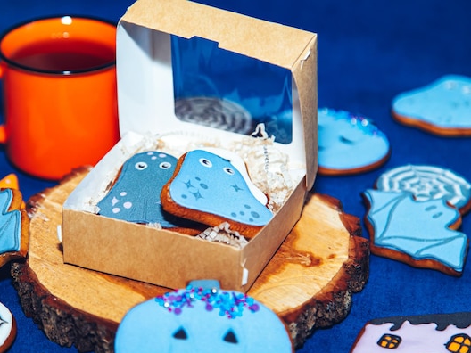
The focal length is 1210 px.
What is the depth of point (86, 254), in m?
0.750
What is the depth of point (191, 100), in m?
0.868
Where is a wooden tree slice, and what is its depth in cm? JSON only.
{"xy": [108, 297], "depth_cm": 74.0}
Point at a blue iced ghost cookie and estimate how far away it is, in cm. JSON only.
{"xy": [213, 193], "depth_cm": 73.9}
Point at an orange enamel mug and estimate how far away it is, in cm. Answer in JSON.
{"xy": [49, 94], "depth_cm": 84.0}
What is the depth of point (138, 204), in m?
0.759
